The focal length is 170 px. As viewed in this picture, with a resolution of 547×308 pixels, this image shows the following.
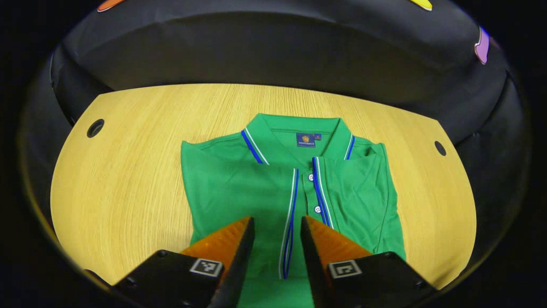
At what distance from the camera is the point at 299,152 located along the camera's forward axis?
226 mm

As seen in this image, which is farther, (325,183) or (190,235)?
(325,183)

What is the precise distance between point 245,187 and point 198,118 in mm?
155

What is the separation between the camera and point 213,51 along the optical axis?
0.787 ft

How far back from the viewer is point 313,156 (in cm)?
22.4

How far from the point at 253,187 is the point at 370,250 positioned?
16.1cm

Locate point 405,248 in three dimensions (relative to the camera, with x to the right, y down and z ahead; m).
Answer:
(0.177, 0.150, 0.144)

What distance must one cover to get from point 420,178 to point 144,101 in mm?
565

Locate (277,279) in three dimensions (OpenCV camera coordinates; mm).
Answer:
(2, 140, 124)

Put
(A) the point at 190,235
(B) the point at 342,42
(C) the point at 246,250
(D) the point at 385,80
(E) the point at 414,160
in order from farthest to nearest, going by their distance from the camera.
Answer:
(D) the point at 385,80
(E) the point at 414,160
(B) the point at 342,42
(A) the point at 190,235
(C) the point at 246,250

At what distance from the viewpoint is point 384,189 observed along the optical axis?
194mm

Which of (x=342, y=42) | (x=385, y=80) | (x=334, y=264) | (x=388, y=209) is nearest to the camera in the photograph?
(x=334, y=264)

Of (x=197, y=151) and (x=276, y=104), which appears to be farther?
(x=276, y=104)

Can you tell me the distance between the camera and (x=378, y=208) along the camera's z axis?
0.577 ft

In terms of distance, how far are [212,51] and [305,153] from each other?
10.21 inches

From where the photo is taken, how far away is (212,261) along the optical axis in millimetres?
71

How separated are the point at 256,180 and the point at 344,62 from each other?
28.3 centimetres

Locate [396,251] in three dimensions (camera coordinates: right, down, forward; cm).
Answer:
(14.7, 13.7, 13.3)

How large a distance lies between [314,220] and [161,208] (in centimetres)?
16.9

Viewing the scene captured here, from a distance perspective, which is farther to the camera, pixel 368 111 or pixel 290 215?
pixel 368 111

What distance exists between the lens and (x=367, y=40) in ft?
0.659

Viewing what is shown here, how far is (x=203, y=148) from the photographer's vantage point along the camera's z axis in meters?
0.210

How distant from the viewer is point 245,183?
18.6cm
